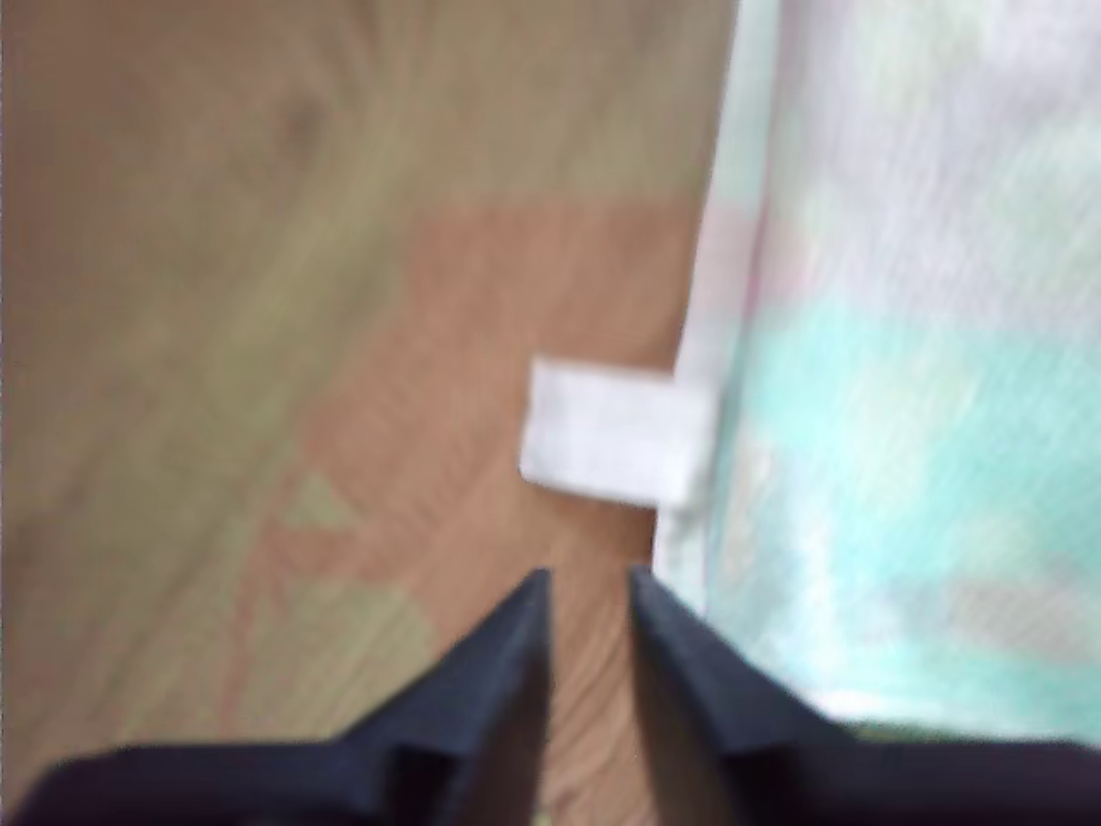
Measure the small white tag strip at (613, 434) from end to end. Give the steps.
True size ≈ 4.8 cm
Edges: (527, 422), (712, 448)
Size in the image = √((712 - 527)² + (448 - 422)²) = 187 px
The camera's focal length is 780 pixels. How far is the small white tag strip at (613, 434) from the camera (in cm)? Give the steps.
Depth = focal length × true size / size in the image = 780 × 4.8 / 187 = 20.0 cm
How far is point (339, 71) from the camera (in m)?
0.220
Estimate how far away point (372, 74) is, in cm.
21.7
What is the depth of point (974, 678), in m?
0.171
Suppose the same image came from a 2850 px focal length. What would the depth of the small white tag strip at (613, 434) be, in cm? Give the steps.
Depth = focal length × true size / size in the image = 2850 × 4.8 / 187 = 73.2 cm
